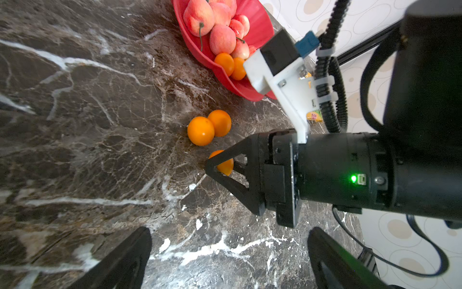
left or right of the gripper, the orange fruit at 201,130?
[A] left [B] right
A
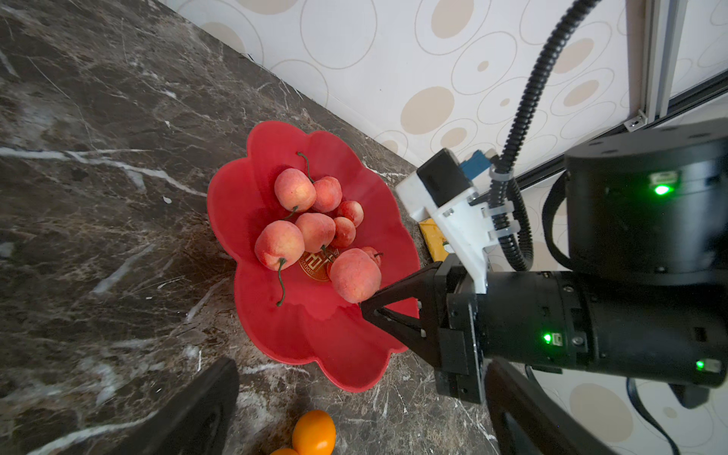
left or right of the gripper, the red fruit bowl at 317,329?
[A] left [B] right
A
